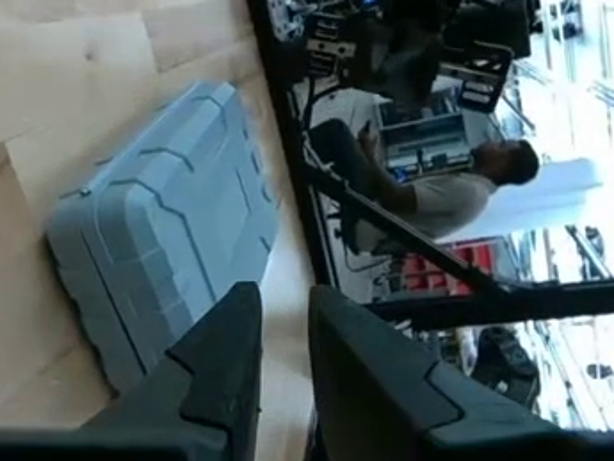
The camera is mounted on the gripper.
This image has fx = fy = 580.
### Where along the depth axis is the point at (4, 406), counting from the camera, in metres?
0.201 metres

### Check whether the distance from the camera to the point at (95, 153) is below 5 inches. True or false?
False

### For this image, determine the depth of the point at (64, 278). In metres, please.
0.242 metres

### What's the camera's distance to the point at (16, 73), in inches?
9.2 inches

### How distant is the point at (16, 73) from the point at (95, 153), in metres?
0.063 metres

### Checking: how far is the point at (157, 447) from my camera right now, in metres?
0.035 metres

